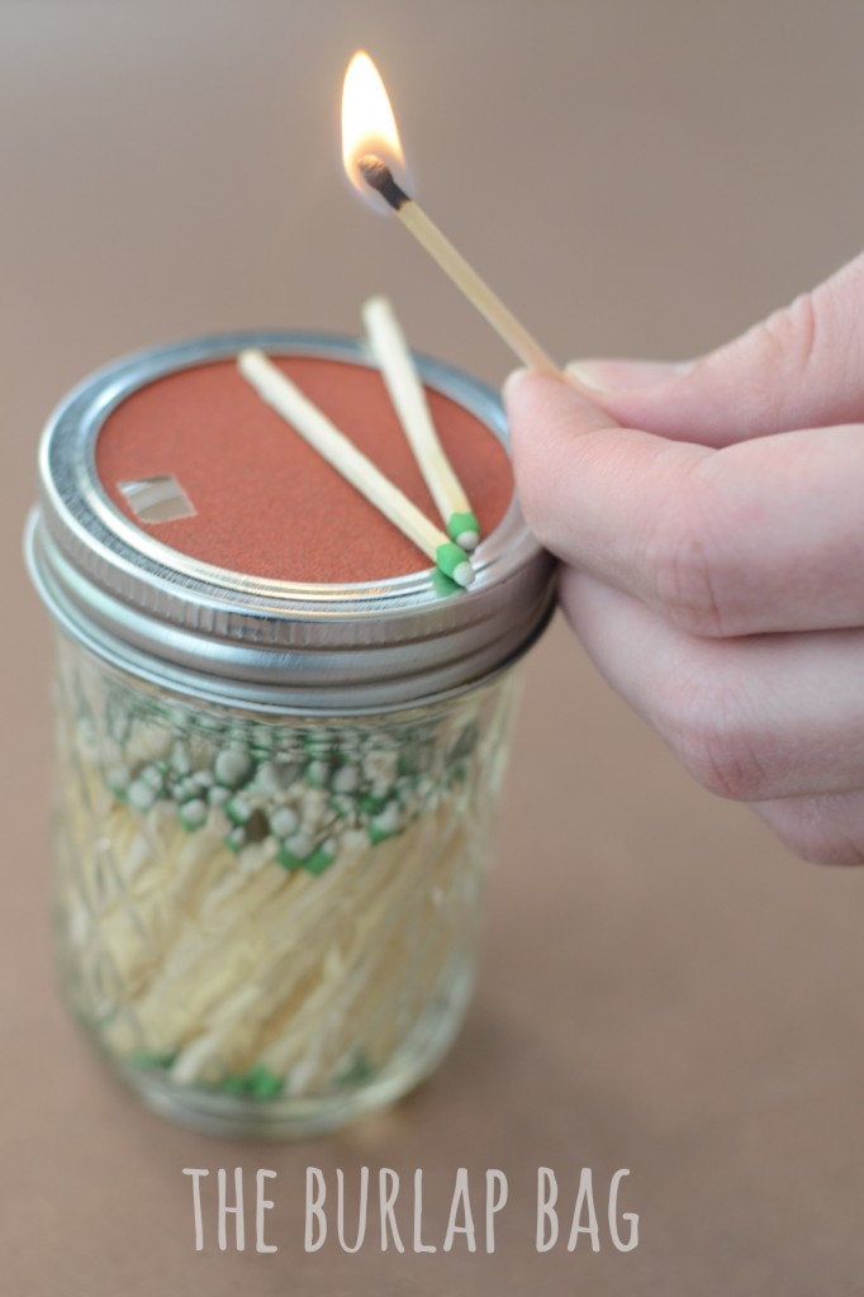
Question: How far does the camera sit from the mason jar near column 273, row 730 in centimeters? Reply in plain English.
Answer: The camera is 33.4 centimetres from the mason jar near column 273, row 730.

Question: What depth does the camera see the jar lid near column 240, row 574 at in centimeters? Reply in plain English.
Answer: Maybe 33.0 centimetres.

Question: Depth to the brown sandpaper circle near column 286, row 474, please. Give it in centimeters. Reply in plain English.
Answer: 35.4 centimetres.

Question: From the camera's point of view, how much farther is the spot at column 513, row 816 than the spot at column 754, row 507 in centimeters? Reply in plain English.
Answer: 13.4 centimetres farther.

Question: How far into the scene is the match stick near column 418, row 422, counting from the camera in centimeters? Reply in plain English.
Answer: Estimated at 36.0 centimetres.

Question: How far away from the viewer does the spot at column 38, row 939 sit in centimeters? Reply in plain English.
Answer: The spot at column 38, row 939 sits about 40.6 centimetres away.

